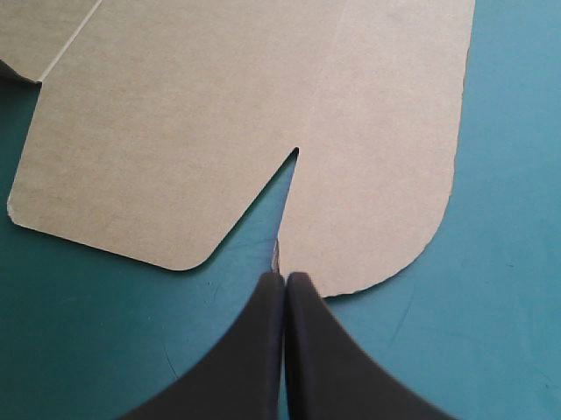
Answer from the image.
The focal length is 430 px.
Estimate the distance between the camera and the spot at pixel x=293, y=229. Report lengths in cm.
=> 25.0
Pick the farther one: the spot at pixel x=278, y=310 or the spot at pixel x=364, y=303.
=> spot at pixel x=364, y=303
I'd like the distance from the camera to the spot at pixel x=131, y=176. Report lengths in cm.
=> 25.9
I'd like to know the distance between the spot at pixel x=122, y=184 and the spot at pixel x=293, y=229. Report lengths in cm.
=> 10.4
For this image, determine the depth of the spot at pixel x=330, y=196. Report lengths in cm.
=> 26.2
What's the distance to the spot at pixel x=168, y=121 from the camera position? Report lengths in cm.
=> 27.8
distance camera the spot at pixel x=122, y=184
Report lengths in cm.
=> 25.6
